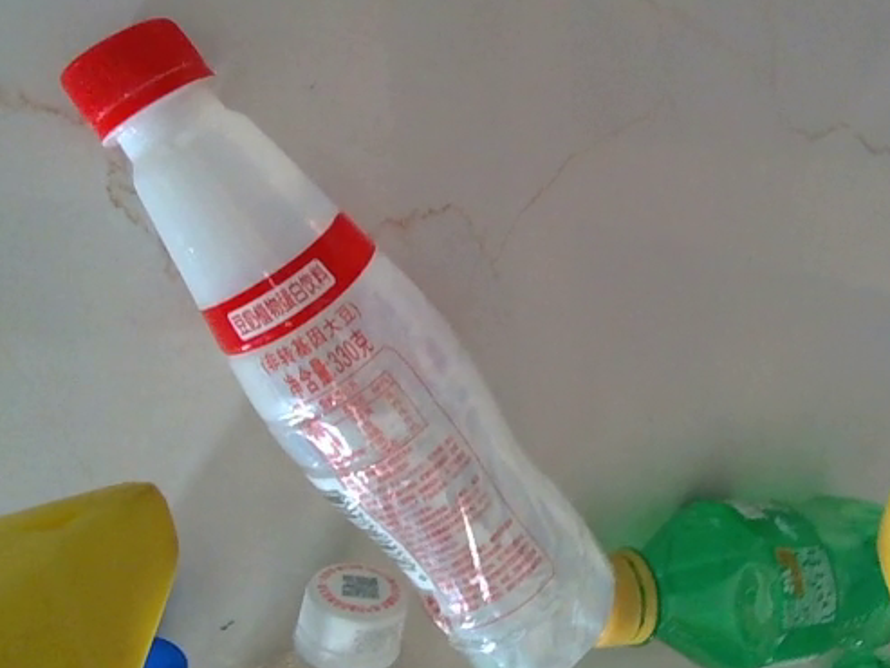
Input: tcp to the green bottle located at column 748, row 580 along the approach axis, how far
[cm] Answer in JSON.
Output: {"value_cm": 10.8}
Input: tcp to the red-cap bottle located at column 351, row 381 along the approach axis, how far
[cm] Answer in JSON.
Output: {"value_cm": 6.9}
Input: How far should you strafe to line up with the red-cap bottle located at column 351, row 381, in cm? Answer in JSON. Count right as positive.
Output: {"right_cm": -4.1}
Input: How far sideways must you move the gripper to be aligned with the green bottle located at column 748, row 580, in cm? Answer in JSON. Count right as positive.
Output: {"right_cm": 8.2}
